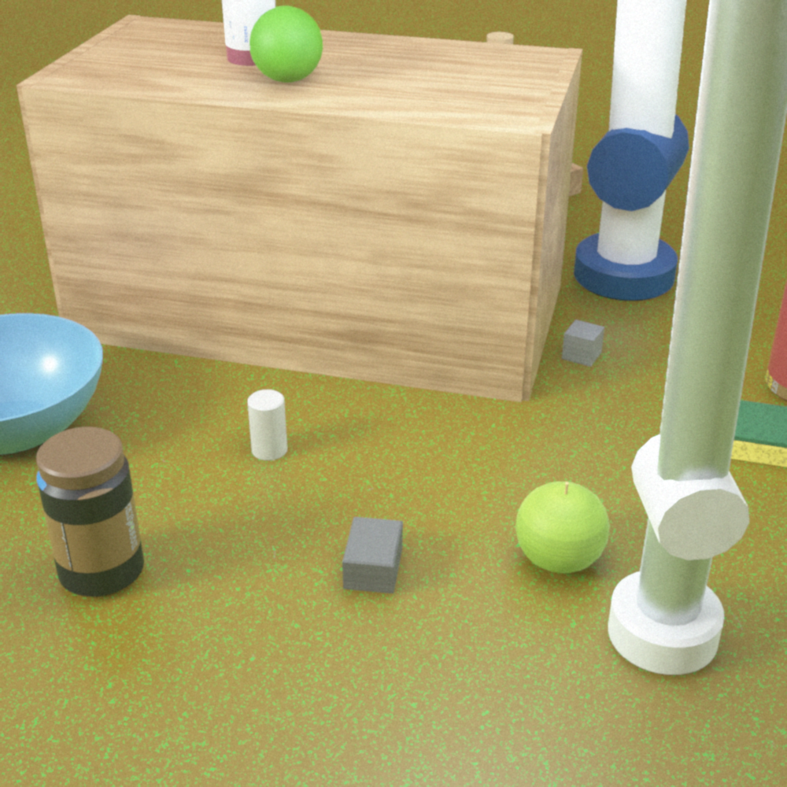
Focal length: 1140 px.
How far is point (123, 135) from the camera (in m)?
1.044
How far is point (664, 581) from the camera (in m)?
0.782
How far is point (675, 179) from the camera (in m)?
1.541
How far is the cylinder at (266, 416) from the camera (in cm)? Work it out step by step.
Real span ≈ 6.2 cm
Opposite edges: (265, 389), (269, 459)
Span in the image = √((269 − 265)² + (459 − 389)²) = 70 px
Depth = focal length × real span ÷ span in the image = 1140 × 6.2 ÷ 70 = 101.0 cm
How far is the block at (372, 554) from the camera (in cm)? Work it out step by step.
Real span ≈ 5.8 cm
Opposite edges: (369, 590), (375, 519)
Span in the image = √((375 − 369)² + (590 − 519)²) = 71 px
Depth = focal length × real span ÷ span in the image = 1140 × 5.8 ÷ 71 = 93.1 cm
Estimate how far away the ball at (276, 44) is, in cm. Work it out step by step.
Real span ≈ 6.5 cm
Opposite edges: (249, 44), (322, 44)
Span in the image = 322 − 249 = 73 px
Depth = focal length × real span ÷ span in the image = 1140 × 6.5 ÷ 73 = 101.5 cm
